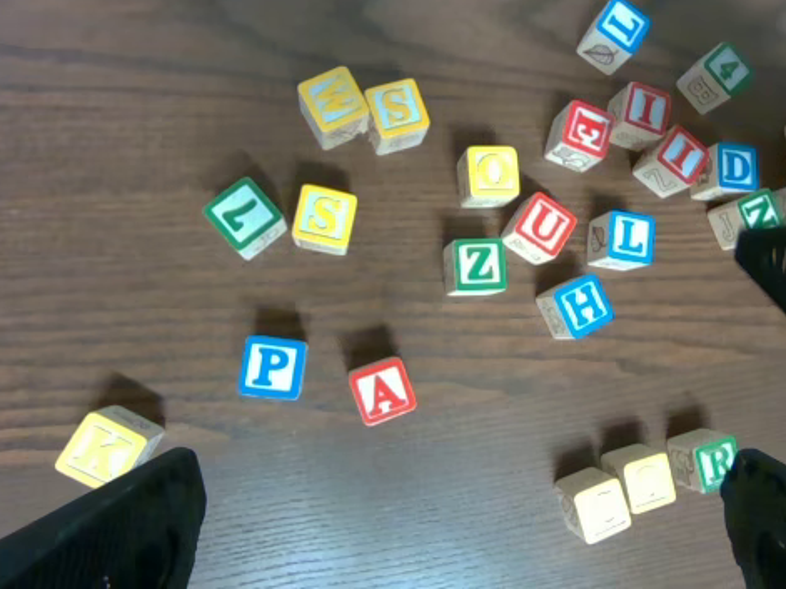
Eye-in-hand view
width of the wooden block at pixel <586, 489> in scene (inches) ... 1.4
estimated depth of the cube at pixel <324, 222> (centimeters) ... 29.2
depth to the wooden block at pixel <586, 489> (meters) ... 0.312
